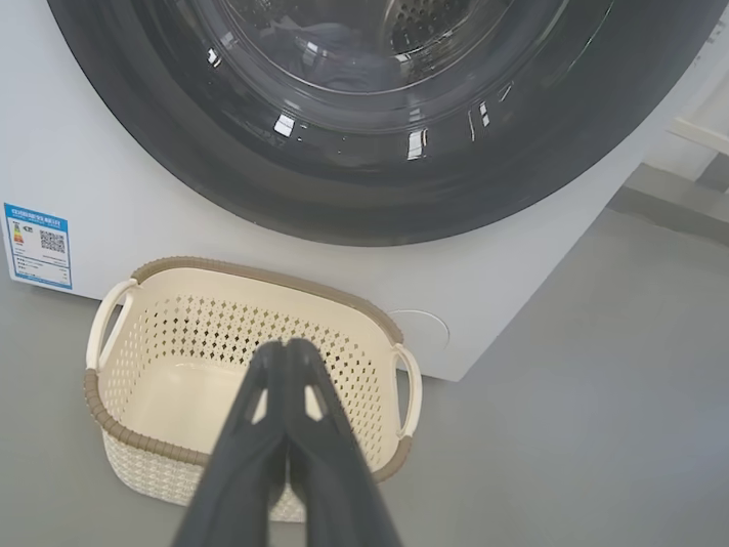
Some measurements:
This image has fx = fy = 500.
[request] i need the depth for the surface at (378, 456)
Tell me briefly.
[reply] From where the picture was taken, the surface at (378, 456) is about 44.8 centimeters away.
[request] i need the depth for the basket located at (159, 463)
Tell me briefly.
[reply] From where the picture was taken, the basket located at (159, 463) is about 34.7 centimeters away.
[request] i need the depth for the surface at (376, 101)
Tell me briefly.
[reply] From where the picture was taken, the surface at (376, 101) is about 41.3 centimeters away.
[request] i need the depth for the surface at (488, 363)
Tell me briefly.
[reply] From where the picture was taken, the surface at (488, 363) is about 72.1 centimeters away.
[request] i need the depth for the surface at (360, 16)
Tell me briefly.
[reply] From where the picture was taken, the surface at (360, 16) is about 37.9 centimeters away.
